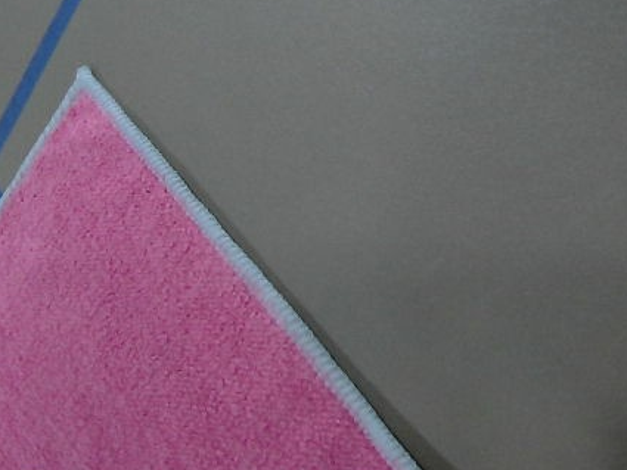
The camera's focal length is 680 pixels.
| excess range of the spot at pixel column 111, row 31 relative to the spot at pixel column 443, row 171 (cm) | 8.1 |
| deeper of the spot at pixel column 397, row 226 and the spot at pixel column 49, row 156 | spot at pixel column 49, row 156 |
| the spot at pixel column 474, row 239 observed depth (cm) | 18.2 |
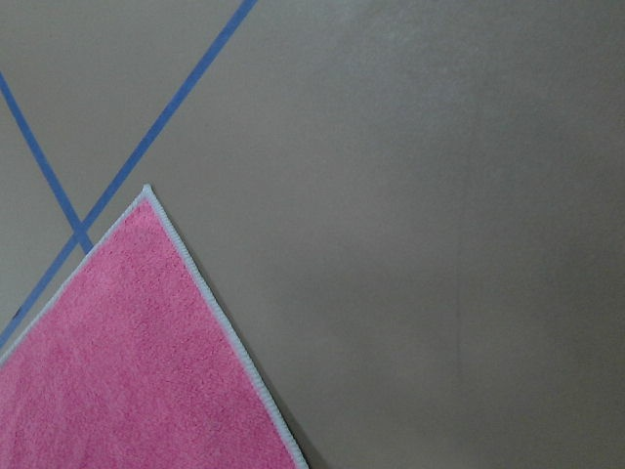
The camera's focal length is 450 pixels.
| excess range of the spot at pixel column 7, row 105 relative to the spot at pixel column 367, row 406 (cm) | 21.4 |
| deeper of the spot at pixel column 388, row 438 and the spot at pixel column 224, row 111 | spot at pixel column 224, row 111 |
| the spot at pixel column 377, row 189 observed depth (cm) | 22.9 |
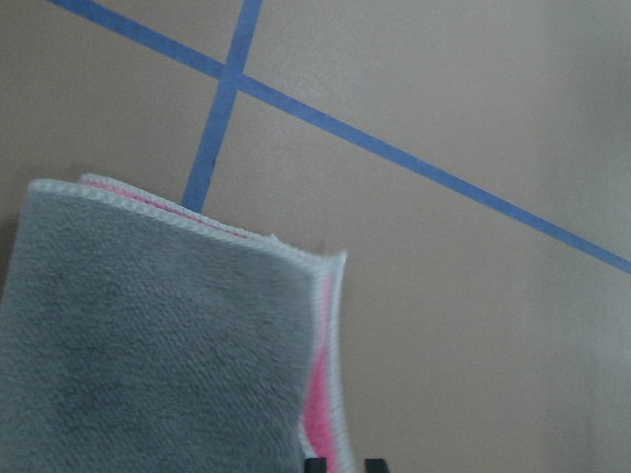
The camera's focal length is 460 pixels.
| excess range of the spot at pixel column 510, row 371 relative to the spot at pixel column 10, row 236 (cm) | 11.4 |
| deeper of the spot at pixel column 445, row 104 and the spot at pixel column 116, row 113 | spot at pixel column 445, row 104 |
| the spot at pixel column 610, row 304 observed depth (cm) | 35.3 |
